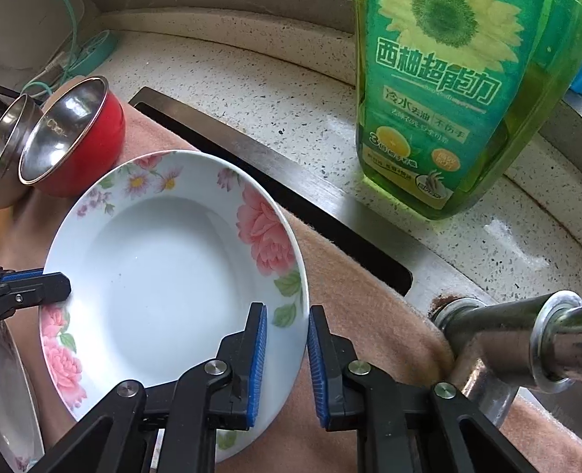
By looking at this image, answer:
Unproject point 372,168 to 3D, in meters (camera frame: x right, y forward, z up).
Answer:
(0.051, 0.169, 0.042)

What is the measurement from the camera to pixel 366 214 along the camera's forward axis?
18.2cm

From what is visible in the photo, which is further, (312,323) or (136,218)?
(136,218)

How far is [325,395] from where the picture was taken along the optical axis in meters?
0.07

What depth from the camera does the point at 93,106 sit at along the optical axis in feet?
0.61

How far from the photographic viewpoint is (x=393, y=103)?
10.7 centimetres

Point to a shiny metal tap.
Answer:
(559,341)

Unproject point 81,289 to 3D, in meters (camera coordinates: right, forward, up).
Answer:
(-0.134, 0.145, -0.034)

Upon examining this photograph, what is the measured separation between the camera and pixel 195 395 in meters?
0.06

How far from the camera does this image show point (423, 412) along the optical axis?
0.06m

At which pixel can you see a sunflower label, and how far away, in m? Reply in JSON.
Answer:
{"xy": [457, 77], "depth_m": 0.072}

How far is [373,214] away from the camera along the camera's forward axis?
0.594 ft

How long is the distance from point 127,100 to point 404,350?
370mm

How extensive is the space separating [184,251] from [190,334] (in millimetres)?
48

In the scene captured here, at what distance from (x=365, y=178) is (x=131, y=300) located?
173 millimetres

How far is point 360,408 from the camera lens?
0.06 m

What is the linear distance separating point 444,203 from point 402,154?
1.46 inches

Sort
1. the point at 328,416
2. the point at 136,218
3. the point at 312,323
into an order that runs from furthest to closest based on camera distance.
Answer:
the point at 136,218 → the point at 312,323 → the point at 328,416

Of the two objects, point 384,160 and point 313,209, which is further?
point 313,209
